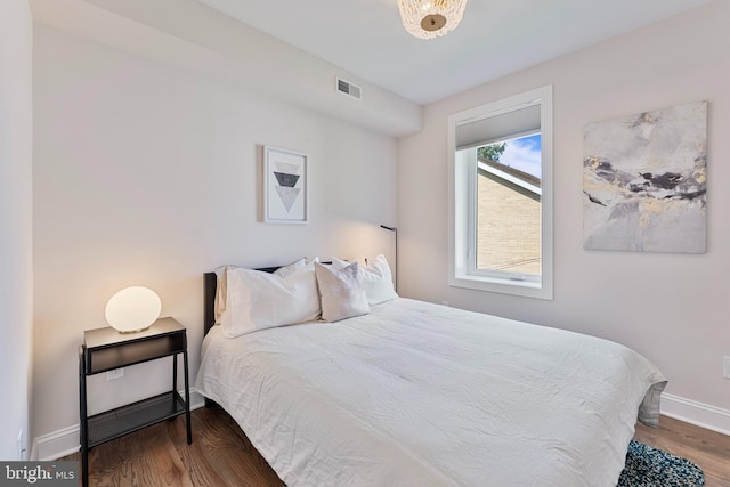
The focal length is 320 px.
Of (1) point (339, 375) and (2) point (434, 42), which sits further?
(2) point (434, 42)

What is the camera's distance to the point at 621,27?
220cm

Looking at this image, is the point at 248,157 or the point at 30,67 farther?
the point at 248,157

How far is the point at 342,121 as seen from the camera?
320 centimetres

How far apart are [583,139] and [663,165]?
533 millimetres

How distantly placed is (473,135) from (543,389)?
2.56 m

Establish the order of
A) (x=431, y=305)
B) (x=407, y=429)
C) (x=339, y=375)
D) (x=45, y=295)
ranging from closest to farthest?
(x=407, y=429), (x=339, y=375), (x=45, y=295), (x=431, y=305)

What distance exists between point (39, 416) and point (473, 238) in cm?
349

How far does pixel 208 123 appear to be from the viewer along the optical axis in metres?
2.33

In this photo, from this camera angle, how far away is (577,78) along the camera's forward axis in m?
2.48

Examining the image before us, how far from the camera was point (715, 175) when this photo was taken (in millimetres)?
1979

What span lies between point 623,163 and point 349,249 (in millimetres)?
2338

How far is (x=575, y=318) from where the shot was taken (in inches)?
100

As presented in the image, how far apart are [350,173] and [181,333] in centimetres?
209

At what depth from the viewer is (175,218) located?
2.19 meters

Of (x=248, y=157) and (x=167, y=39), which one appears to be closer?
(x=167, y=39)

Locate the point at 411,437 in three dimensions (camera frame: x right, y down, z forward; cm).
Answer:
(15, 62, 102)

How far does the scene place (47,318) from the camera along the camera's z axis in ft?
5.78

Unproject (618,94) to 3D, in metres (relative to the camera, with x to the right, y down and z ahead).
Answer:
(1.84, -1.08, 2.31)

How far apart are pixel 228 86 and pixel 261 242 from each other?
4.00 ft

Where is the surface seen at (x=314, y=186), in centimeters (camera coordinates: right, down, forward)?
(-47, -53, 297)

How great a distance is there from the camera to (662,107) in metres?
2.14

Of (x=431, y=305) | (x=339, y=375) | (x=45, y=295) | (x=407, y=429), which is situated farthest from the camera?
(x=431, y=305)
